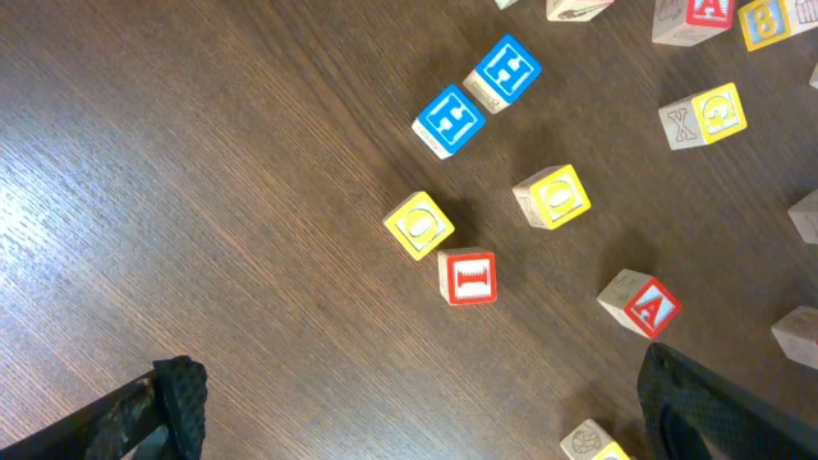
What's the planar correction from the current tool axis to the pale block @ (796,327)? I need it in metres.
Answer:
Right 0.278 m; down 0.119 m
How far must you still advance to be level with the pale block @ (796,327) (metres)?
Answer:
0.164 m
